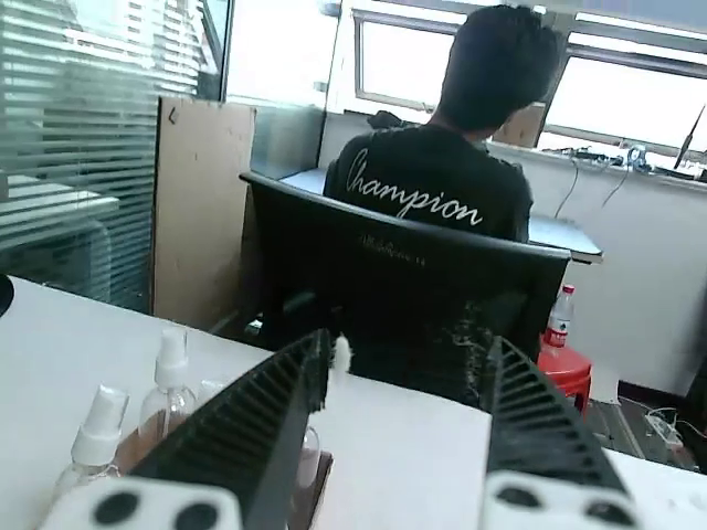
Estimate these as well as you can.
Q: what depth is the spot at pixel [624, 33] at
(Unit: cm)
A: 196.7 centimetres
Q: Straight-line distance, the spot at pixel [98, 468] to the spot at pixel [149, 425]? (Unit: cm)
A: 7.4 centimetres
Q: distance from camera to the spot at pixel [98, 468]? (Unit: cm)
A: 28.7 centimetres
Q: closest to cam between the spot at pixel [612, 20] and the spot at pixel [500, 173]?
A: the spot at pixel [500, 173]
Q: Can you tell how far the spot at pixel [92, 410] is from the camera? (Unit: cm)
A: 27.7 centimetres
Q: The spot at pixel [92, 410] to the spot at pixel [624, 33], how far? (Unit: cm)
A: 229.1 centimetres
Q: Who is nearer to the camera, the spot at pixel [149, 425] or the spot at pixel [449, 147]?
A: the spot at pixel [149, 425]
